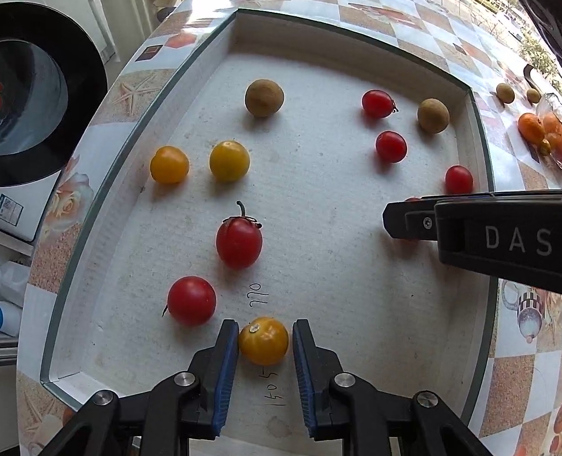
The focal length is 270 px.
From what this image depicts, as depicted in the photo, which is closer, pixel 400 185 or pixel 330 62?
pixel 400 185

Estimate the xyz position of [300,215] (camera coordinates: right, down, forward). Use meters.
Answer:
(0.010, -0.007, 0.146)

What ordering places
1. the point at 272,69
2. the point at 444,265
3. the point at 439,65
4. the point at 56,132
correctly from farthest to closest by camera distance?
the point at 56,132, the point at 439,65, the point at 272,69, the point at 444,265

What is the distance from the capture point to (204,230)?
0.457ft

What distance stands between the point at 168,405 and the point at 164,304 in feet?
0.243

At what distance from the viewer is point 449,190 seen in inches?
6.41

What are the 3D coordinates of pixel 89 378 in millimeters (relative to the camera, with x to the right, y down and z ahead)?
(-105, 80, 105)

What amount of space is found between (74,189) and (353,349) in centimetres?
20.0

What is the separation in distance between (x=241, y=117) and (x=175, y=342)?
0.141 m

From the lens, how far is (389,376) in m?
0.122

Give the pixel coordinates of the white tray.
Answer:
(352, 67)

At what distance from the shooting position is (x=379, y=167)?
16.3 centimetres

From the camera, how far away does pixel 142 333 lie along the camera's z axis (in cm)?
11.9

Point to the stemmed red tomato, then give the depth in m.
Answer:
(239, 243), 0.119 m

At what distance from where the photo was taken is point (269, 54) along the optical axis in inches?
7.74

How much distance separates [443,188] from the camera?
0.166m

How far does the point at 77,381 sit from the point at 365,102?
0.803ft

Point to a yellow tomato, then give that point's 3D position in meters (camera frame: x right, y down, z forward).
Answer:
(263,341), at (-0.007, 0.048, 0.108)

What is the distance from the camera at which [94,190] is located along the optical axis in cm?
14.6

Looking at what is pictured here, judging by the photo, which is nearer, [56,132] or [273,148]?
[273,148]
